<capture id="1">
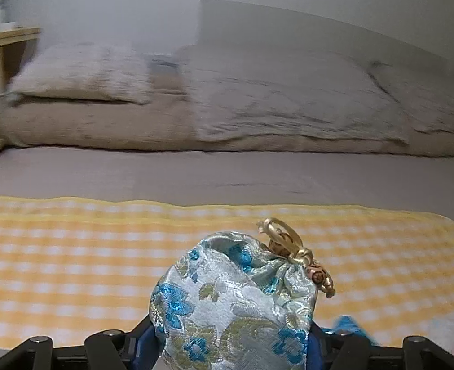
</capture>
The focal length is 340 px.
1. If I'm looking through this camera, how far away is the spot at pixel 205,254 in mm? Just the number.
126
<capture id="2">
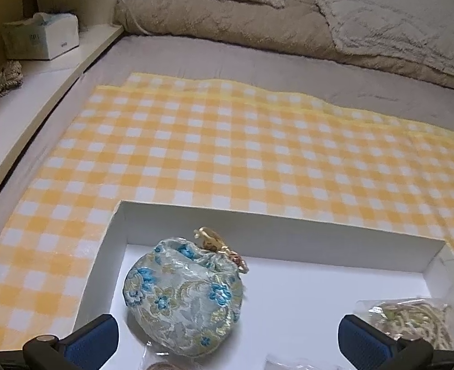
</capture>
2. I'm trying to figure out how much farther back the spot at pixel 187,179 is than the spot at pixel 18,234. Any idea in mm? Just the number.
96
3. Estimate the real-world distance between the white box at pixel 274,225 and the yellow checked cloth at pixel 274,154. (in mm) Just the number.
174
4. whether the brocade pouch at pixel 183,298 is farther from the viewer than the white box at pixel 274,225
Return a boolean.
false
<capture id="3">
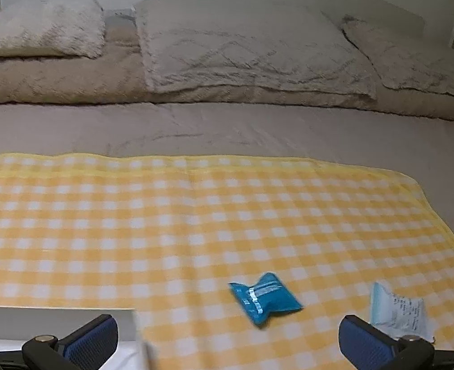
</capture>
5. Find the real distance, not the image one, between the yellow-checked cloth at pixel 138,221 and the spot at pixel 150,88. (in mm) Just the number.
443
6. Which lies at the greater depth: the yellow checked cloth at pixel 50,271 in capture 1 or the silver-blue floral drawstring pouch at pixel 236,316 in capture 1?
yellow checked cloth
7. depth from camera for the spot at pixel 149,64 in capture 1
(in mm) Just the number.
987
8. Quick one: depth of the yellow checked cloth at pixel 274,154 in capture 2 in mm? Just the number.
431
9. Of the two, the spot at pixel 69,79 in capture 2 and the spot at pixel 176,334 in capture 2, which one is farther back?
spot at pixel 69,79 in capture 2
